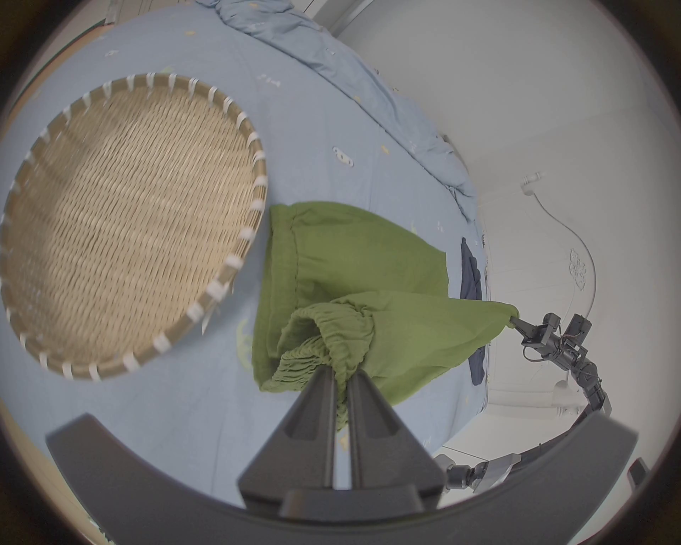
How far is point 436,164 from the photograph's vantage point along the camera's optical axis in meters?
0.599

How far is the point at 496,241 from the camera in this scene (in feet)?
3.116

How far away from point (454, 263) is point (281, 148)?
62.2cm

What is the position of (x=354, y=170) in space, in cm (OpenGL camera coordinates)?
(2.8, 20.2, -33.4)

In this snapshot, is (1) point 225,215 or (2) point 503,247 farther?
(2) point 503,247

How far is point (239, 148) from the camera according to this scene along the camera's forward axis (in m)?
0.154

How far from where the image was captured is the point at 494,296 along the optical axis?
86.7cm

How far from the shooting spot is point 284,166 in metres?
0.239

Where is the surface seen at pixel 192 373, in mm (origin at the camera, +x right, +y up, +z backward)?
(-146, -99, -135)

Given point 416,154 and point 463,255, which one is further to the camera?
point 463,255

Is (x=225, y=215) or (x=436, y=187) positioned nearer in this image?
(x=225, y=215)

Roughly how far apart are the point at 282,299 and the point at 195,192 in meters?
0.147

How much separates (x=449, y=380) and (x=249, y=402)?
1.802 feet

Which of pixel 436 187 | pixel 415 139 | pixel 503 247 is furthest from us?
pixel 503 247

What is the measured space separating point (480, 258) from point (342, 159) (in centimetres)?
99.6

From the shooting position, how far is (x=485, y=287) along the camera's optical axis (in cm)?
87.4

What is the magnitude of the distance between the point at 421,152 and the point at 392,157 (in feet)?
0.644

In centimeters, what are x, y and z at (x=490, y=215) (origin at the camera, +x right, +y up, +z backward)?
(105.2, 40.6, -103.1)

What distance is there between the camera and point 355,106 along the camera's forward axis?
0.399m

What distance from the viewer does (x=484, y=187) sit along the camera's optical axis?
1.168m

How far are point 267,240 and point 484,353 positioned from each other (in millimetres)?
962

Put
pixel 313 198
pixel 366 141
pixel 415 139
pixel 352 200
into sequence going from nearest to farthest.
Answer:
pixel 313 198 → pixel 352 200 → pixel 366 141 → pixel 415 139

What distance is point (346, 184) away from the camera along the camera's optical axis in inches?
12.24
